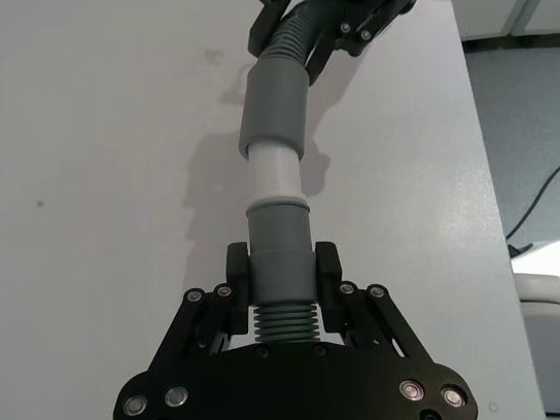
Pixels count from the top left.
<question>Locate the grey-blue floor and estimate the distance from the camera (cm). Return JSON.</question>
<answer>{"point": [536, 98], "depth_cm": 126.5}</answer>
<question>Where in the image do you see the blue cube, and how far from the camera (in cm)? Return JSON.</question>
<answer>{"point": null, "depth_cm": null}</answer>
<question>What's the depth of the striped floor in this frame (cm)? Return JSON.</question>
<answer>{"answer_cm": null}</answer>
